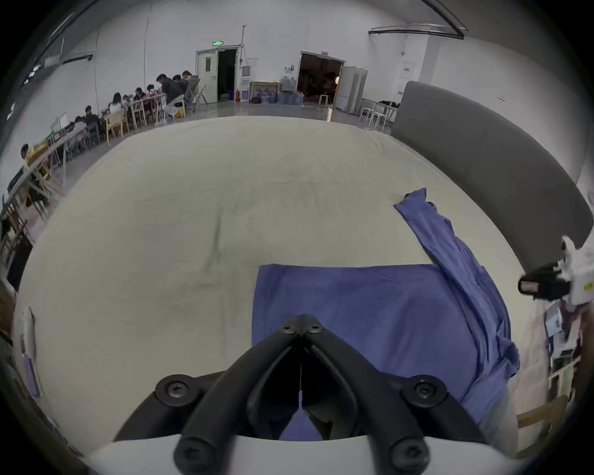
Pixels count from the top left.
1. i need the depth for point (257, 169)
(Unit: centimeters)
43.8 centimeters
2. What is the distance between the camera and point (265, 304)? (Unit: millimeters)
214 millimeters
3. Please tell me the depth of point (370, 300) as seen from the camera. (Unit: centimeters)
23.3 centimeters
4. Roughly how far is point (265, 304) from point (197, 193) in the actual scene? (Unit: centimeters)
28.8 centimeters
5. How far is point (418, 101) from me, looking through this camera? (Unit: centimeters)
78.0 centimeters
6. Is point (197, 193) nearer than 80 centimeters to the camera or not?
yep
